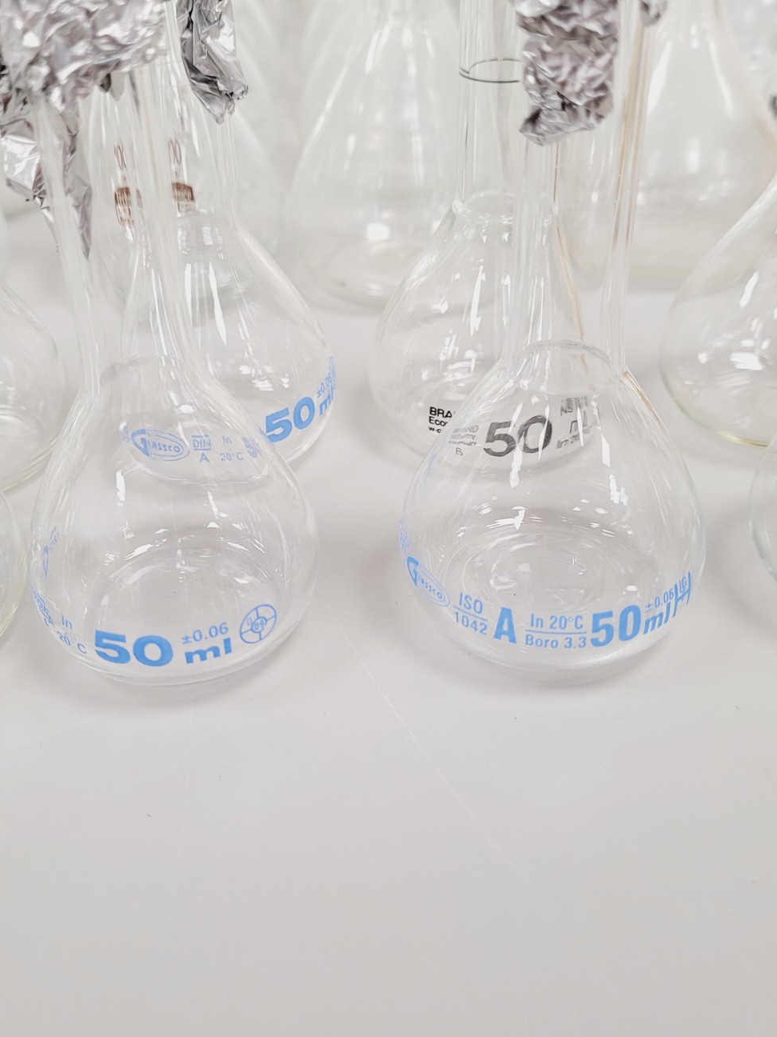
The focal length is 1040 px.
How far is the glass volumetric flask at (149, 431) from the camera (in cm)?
14.4
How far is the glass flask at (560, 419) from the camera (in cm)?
13.9
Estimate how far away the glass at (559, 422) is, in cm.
13.9
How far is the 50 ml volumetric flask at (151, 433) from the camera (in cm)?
14.4
